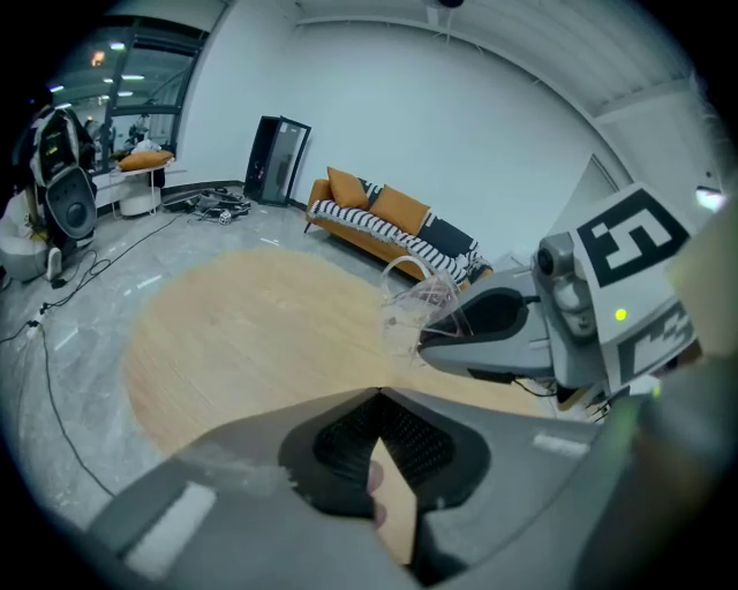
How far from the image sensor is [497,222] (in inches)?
57.07

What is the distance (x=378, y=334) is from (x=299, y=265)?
0.253 metres

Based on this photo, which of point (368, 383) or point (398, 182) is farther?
point (398, 182)

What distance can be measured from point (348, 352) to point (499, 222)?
1942 millimetres

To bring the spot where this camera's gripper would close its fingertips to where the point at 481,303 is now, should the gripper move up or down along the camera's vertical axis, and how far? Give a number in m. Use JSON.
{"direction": "up", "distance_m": 0.048}

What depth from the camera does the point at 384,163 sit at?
4.940ft

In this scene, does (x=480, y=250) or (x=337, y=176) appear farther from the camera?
(x=480, y=250)

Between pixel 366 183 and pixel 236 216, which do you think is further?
pixel 366 183

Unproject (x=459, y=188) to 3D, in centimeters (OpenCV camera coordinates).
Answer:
(83.5, -105.9, 142.4)

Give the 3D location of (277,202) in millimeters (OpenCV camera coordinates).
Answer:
(-1173, -1163, 1809)

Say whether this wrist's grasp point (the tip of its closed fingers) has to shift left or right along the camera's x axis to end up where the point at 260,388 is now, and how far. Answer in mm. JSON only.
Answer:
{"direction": "left", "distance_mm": 155}

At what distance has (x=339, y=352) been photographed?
0.277m

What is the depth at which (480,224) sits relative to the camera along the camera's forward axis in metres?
1.518

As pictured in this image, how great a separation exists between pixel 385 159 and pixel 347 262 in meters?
1.152

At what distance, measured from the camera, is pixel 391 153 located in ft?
4.726

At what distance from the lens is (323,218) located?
1.332 meters

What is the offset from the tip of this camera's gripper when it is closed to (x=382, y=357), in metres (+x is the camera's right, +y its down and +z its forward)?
(0.008, 0.055, 0.190)

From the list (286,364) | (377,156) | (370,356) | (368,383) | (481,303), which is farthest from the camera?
(377,156)

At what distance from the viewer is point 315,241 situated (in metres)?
1.500

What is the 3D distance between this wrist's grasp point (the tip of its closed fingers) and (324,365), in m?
0.169

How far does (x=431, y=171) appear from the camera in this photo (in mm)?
1423

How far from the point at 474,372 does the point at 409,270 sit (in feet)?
4.267

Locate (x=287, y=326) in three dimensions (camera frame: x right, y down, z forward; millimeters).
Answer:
(-144, 50, 272)

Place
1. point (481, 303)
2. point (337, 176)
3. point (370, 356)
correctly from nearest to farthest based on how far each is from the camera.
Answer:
point (481, 303) < point (370, 356) < point (337, 176)

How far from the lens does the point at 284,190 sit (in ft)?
5.936

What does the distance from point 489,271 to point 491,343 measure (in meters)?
1.365

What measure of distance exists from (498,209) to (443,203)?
1.845ft
